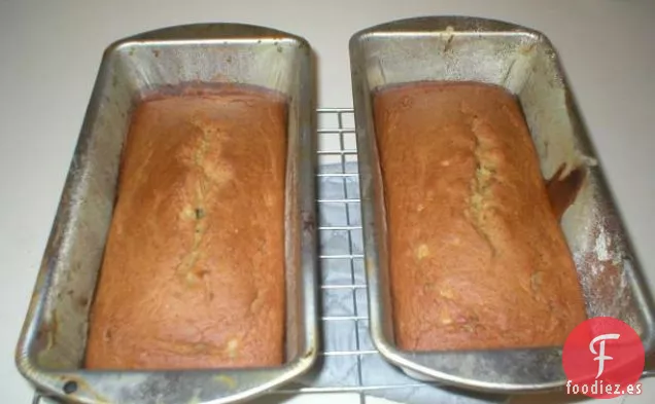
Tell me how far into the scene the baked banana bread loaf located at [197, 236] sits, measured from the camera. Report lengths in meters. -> About 0.43 m.
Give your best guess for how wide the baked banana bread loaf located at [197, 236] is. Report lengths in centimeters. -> About 10 cm.
